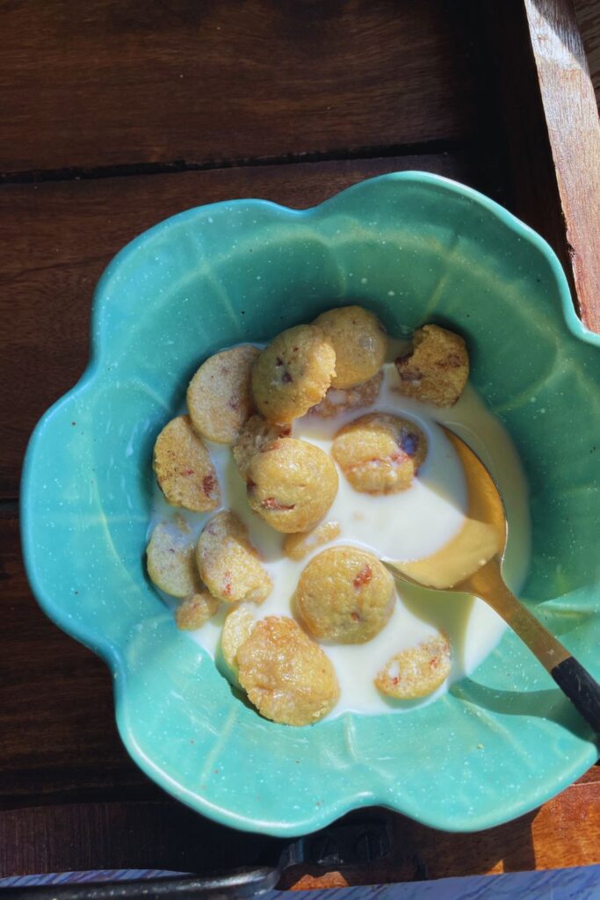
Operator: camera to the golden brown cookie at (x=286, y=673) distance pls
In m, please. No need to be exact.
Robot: 0.32 meters.
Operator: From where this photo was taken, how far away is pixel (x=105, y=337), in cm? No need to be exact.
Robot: 30 centimeters.
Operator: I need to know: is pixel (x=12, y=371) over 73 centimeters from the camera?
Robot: No.
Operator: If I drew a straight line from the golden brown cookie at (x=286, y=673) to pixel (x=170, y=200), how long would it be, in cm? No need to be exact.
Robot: 14 centimeters.
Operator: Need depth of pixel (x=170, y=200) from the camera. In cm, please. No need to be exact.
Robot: 36 centimeters.
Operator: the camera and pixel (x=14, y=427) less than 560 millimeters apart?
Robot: Yes.
